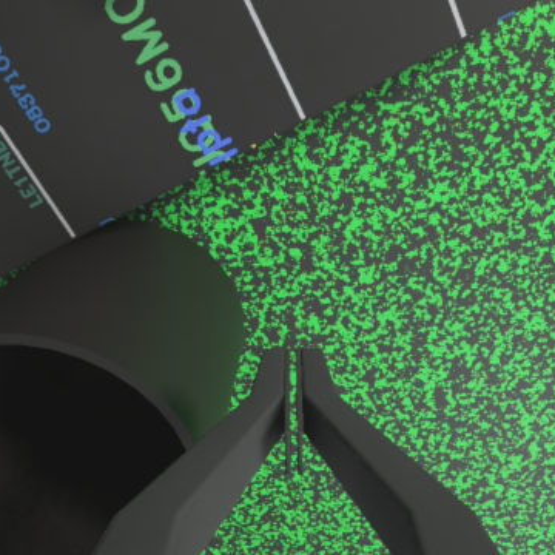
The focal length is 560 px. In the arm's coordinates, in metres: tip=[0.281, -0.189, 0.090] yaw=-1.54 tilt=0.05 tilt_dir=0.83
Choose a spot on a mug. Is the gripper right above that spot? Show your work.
Mug: pixel (53, 413)
Where the gripper would land: (301, 222)
Gap right in the picture ≈ -0.098 m
Gap up in the picture ≈ -0.072 m
Picture right, in the arm's axes = (cos(yaw), sin(yaw)) = (cos(-1.54), sin(-1.54)) = (0.031, -1.000)
Picture up, in the arm's axes = (-sin(yaw), cos(yaw)) = (1.000, 0.031)
Move = gap right × picture right + gap up × picture up = -0.098 × (0.031, -1.000) + (-0.072) × (1.000, 0.031) = (-0.075, 0.096) m
Goal = tip + move = (0.281, -0.189) + (-0.075, 0.096) = (0.206, -0.093) m
Length of the move = √((-0.075)² + 0.096²) = 0.122 m
Lined up (within 0.02 m)? 0.122 ≥ 0.02, so no
